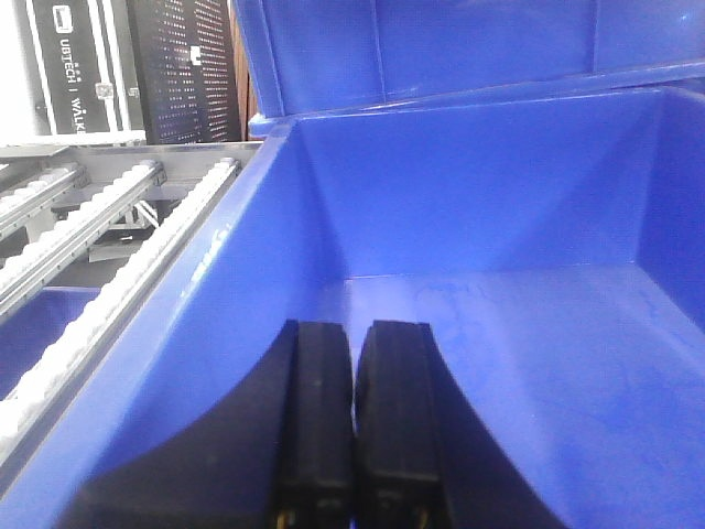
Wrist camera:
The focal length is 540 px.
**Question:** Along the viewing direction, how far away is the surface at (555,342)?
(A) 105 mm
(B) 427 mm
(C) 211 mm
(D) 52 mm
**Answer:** B

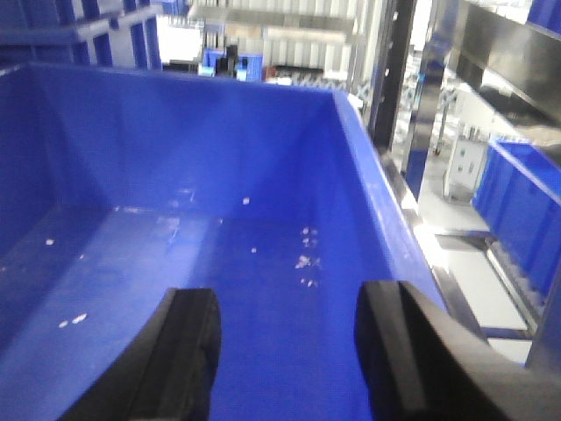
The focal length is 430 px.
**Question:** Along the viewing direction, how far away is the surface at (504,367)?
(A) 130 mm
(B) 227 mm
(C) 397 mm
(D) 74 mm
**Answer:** D

